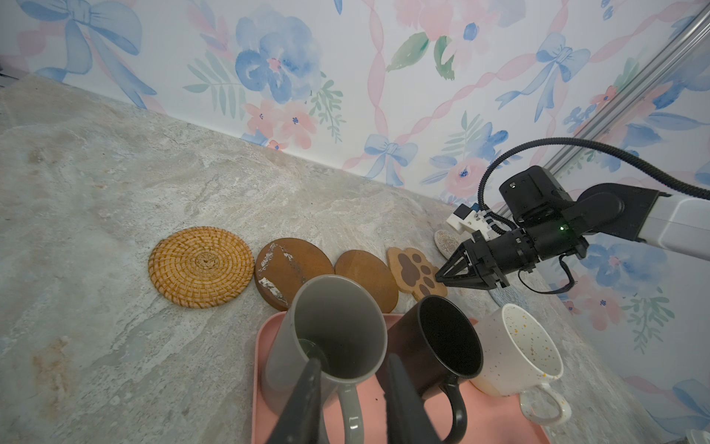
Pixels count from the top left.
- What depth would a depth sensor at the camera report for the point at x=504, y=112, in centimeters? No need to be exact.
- 63 cm.
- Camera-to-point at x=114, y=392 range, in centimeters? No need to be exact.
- The camera is 19 cm from the point at x=114, y=392.
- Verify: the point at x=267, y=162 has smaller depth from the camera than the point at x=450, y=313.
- no
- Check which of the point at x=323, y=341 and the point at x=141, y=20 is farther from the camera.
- The point at x=141, y=20 is more distant.
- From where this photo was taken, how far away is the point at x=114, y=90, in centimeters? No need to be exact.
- Somewhere near 42 cm.
